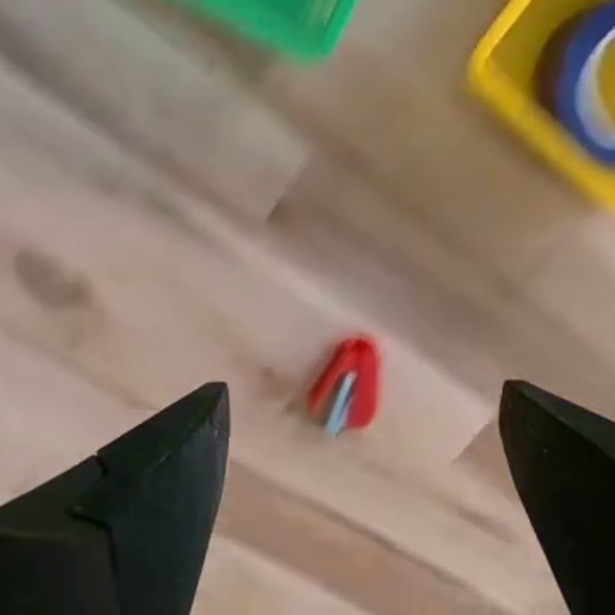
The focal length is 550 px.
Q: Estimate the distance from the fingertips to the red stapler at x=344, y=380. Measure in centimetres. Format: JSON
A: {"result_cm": 15}
